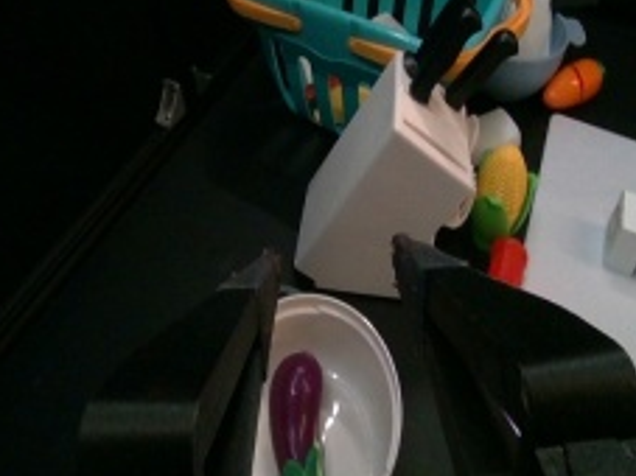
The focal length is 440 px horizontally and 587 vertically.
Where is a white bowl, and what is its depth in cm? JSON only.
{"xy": [362, 413], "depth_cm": 29.4}
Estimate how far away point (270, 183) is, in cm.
43.2
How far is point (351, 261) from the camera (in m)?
0.337
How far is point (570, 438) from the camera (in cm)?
7.1
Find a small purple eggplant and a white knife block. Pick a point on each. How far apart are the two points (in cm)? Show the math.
Small purple eggplant: pixel (295, 385), depth ≈ 27.9 cm
White knife block: pixel (402, 163), depth ≈ 27.7 cm
Offset in the image plane ≈ 12.6 cm
Depth offset = 27.9 - 27.7 = 0.2 cm
Distance = √(offset in the image plane² + depth offset²) = √(12.6² + 0.2²) = 12.6 cm
